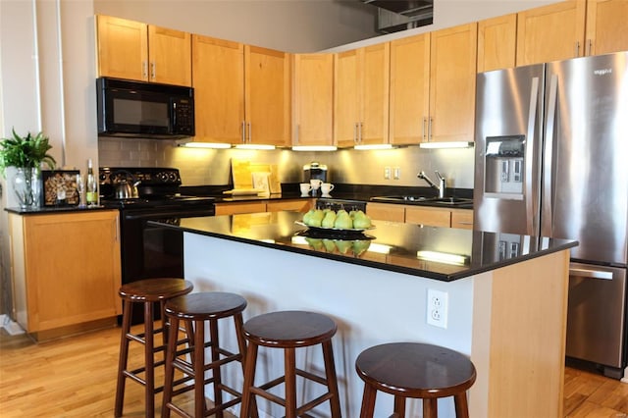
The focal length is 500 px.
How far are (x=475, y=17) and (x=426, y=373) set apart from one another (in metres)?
3.53

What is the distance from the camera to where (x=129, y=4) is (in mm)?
4316

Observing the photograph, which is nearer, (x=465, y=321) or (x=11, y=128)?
(x=465, y=321)

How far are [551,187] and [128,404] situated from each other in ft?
8.80

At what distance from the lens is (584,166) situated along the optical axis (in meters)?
2.92

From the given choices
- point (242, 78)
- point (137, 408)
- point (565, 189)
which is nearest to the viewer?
point (137, 408)

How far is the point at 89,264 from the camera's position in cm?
356

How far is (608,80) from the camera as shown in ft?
9.21

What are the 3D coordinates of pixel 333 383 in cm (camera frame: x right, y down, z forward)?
(7, 63, 182)

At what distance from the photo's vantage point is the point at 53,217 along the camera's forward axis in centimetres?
339

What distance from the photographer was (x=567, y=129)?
297cm

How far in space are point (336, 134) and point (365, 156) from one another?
1.66 ft

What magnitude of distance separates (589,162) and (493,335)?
1765mm

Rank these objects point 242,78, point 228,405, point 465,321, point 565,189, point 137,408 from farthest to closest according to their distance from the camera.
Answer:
point 242,78
point 565,189
point 137,408
point 228,405
point 465,321

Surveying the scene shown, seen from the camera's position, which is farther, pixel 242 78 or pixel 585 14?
pixel 242 78

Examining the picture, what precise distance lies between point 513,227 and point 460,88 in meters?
1.29

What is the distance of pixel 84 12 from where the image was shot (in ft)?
12.6

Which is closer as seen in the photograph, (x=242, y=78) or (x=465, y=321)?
(x=465, y=321)

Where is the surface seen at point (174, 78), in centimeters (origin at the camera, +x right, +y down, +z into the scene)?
(-117, -109, 419)

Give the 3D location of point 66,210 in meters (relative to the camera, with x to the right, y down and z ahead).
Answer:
(-1.70, 0.01, 3.43)

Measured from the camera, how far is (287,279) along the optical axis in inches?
85.1

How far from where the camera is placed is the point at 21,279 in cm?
343

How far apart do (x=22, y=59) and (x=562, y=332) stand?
385cm
